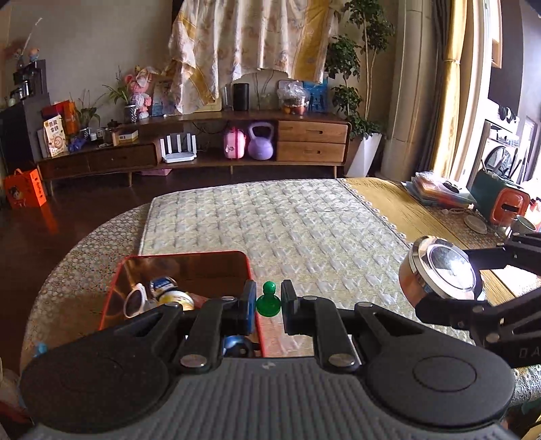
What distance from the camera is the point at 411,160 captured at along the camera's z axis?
1699 mm

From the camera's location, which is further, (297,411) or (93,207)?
(93,207)

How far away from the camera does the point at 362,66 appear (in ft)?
4.90

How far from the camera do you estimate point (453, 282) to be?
5.37 inches

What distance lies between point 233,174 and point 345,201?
52.98 inches

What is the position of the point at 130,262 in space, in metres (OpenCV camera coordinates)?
(-0.197, 0.053, 0.324)

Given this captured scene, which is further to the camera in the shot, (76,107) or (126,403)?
(76,107)

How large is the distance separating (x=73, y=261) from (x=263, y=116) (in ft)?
4.94

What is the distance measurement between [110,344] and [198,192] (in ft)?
1.83

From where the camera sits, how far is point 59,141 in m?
1.47

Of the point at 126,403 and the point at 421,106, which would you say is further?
the point at 421,106

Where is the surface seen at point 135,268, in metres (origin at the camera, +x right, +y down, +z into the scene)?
(-0.194, 0.063, 0.332)

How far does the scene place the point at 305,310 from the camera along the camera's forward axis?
9.7 cm

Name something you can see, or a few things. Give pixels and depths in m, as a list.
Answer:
- quilted cream table cover (287,223): 0.519 m

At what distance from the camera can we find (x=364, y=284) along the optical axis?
38.4 centimetres

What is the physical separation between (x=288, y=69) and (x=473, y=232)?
5.098 ft

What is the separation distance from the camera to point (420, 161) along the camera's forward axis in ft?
5.53

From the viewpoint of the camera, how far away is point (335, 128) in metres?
1.63
